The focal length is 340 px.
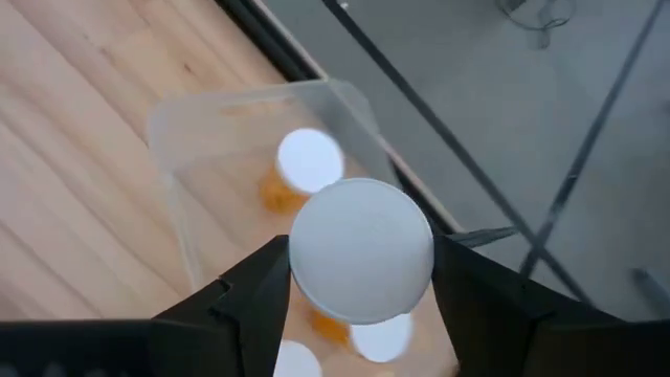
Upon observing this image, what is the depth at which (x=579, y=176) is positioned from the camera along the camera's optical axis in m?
1.96

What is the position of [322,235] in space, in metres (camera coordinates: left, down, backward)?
(0.003, 0.014, -0.103)

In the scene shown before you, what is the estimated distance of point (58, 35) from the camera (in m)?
0.25

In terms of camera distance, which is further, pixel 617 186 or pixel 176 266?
pixel 617 186

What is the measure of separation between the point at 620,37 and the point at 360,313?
3656mm

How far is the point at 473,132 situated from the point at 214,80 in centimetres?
161.4

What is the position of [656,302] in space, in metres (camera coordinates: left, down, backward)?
(-1.883, 0.653, -1.956)

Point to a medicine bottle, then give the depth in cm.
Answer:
[360, 249], 10.2 cm

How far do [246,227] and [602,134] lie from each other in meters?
2.69

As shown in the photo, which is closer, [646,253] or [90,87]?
[90,87]

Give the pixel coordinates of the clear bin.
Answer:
(172,199)

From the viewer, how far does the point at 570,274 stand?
67.13 inches

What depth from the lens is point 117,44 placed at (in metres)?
0.26

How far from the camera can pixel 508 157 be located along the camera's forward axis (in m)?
1.74

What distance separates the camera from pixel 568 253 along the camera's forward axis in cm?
174.4

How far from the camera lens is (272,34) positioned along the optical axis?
0.31 meters

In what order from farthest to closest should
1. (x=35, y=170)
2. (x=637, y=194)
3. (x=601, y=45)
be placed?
(x=601, y=45)
(x=637, y=194)
(x=35, y=170)

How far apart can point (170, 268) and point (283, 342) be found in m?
0.10

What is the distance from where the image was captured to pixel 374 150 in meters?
0.24

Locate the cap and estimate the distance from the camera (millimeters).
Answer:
[420,261], 101 millimeters
